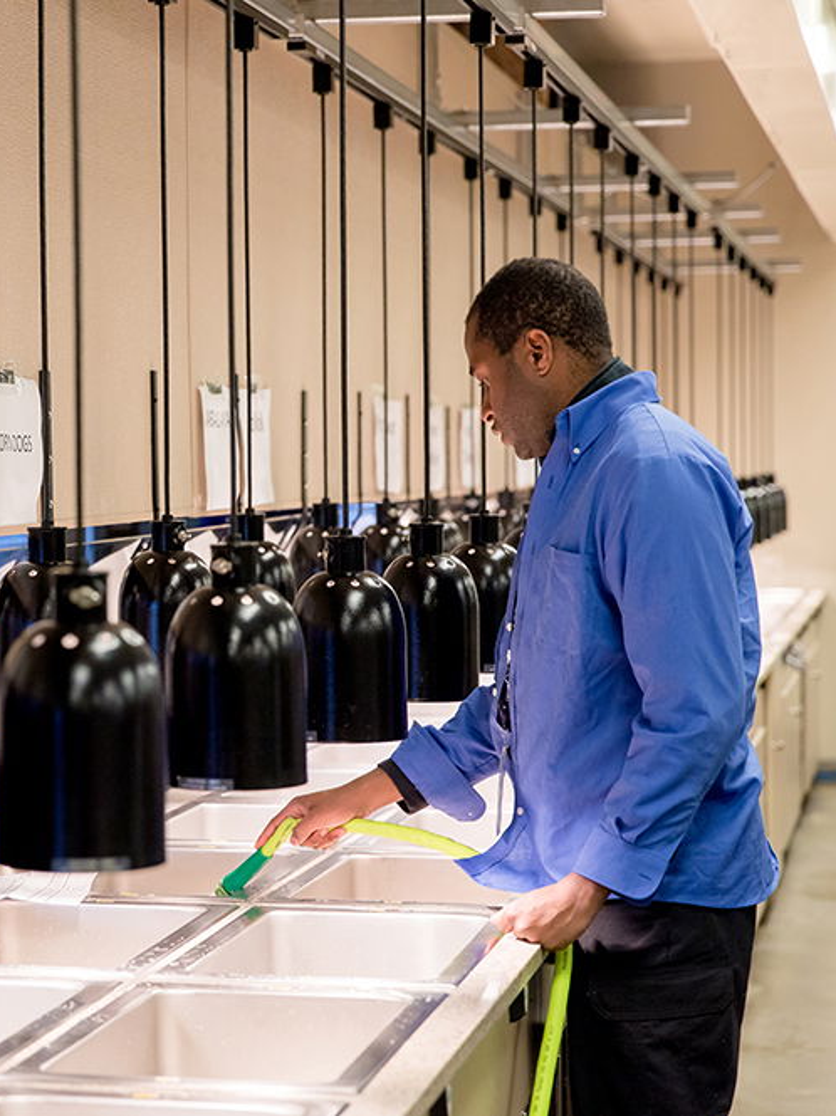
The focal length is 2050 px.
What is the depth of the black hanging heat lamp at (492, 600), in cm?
306.8
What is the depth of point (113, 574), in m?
3.50
